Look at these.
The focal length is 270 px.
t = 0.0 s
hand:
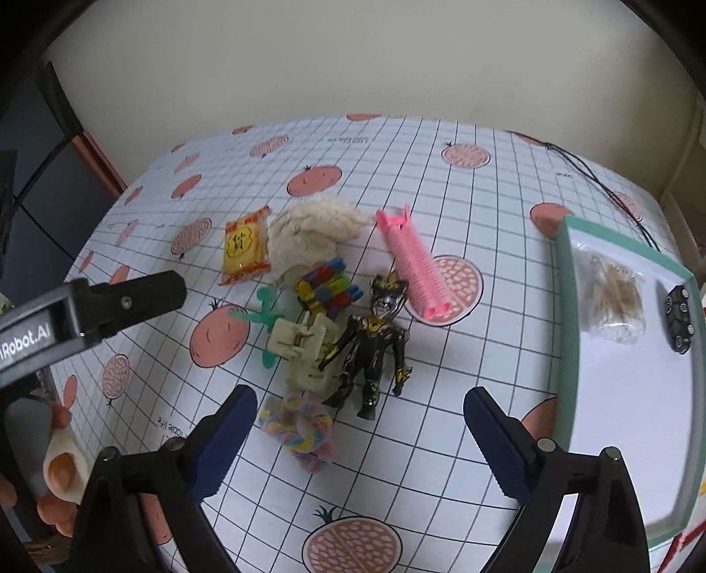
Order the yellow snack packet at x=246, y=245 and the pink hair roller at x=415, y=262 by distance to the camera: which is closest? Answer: Looks like the pink hair roller.
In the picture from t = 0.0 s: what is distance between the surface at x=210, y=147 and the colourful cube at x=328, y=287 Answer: About 53.0 cm.
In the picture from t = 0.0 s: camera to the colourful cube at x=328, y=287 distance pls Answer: I'd estimate 18.0 cm.
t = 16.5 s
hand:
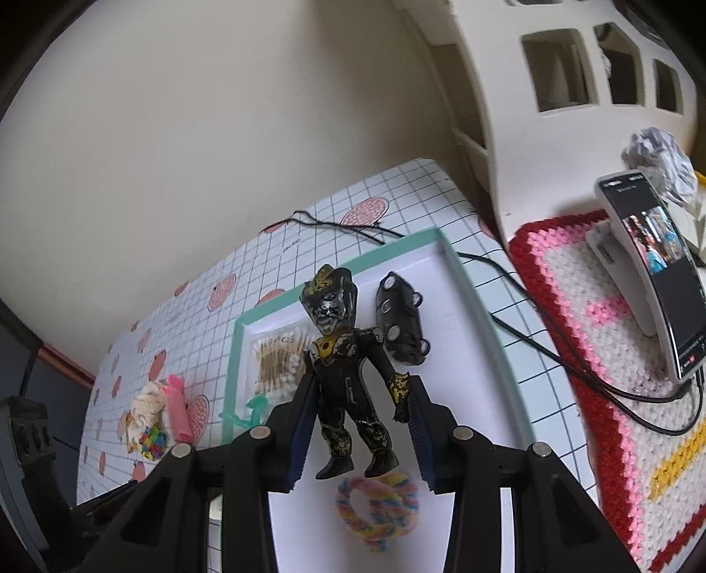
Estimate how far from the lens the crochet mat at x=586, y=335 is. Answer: It's 14.5 cm away.
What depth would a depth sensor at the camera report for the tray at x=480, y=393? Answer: Maybe 15.5 cm.
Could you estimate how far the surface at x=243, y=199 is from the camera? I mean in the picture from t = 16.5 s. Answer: I'd estimate 45.8 cm.
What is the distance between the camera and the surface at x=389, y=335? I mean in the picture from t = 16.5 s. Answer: Around 17.2 cm.
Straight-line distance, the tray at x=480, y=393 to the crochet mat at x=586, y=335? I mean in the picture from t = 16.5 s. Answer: Estimated: 9.5 cm.
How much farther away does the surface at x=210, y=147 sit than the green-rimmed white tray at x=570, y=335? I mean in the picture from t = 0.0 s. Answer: Depth difference is 30.2 cm.
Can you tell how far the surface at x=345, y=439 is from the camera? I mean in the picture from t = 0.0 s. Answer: I'd say 16.3 cm.
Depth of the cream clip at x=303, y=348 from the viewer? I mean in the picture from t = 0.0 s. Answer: Estimated at 15.3 cm.
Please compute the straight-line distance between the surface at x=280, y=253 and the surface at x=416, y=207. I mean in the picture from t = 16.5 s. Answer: Looks like 19.5 cm.
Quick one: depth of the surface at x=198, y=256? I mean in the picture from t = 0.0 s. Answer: It's about 27.2 cm away.
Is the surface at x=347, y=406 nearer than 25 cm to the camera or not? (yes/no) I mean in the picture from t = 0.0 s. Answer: yes
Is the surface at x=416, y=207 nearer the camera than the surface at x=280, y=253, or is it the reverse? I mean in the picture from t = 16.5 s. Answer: The surface at x=416, y=207, I think.
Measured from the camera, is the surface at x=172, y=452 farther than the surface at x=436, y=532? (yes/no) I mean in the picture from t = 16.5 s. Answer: no
